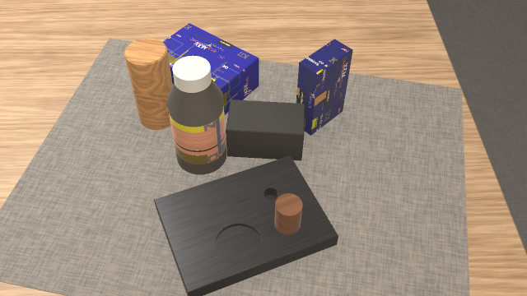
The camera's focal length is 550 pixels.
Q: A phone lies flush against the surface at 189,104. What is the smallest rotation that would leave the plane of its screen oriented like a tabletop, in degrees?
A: 64
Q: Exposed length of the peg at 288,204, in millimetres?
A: 28
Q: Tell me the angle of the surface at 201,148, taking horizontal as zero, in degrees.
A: 90
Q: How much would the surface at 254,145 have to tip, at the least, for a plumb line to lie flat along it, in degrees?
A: 0
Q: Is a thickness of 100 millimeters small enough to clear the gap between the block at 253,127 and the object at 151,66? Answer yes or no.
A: No.
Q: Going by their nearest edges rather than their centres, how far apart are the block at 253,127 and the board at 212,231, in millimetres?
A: 5
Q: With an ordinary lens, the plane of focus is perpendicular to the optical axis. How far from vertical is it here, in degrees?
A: 49
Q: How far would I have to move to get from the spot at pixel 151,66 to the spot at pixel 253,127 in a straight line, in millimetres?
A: 104
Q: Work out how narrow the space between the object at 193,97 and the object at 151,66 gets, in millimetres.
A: 26
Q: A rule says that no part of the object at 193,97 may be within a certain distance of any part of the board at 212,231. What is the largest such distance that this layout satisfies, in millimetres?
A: 19
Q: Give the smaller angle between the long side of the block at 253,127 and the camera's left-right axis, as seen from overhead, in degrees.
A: 4
